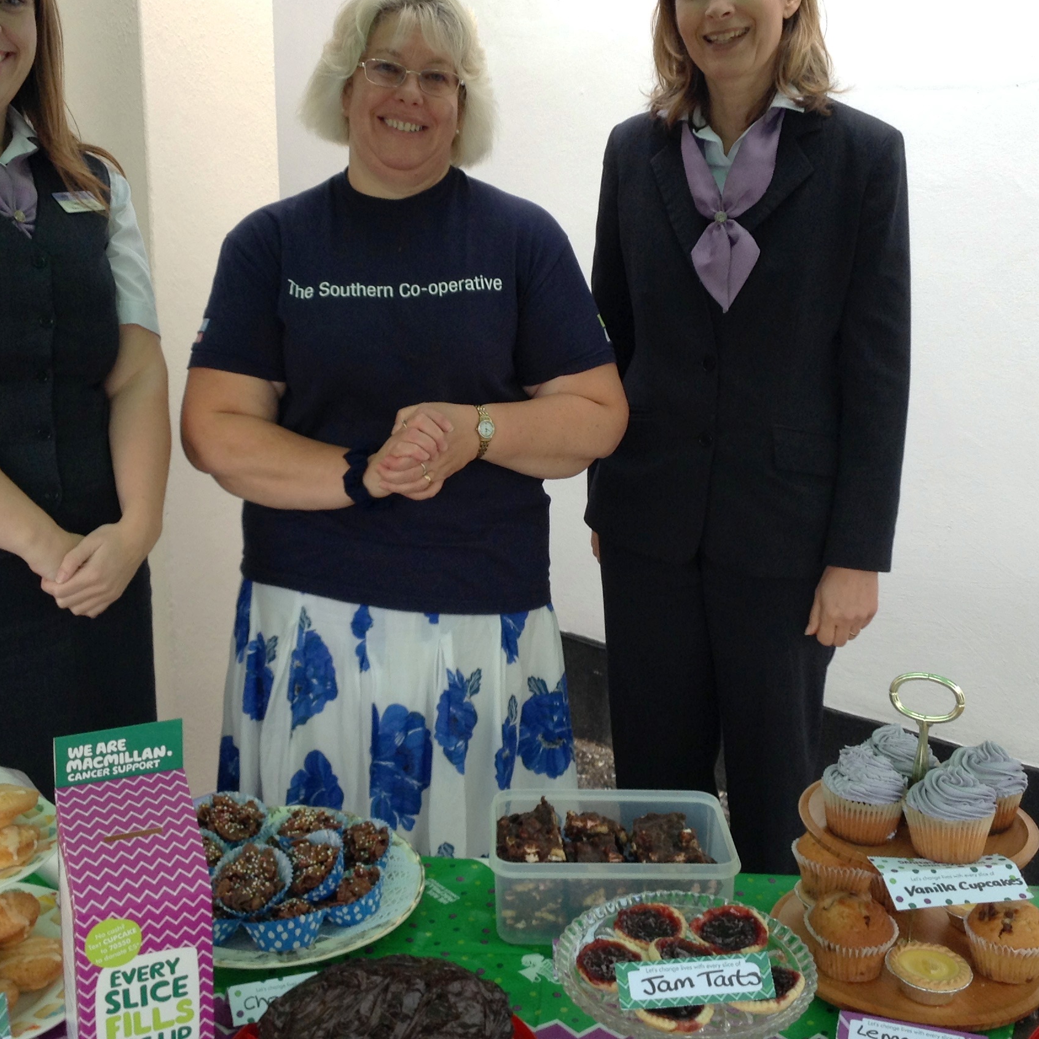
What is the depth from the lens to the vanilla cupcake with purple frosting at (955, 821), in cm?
114.2
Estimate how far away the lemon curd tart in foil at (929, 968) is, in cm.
111.7
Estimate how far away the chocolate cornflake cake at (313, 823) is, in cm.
132.8
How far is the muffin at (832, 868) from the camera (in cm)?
118.4
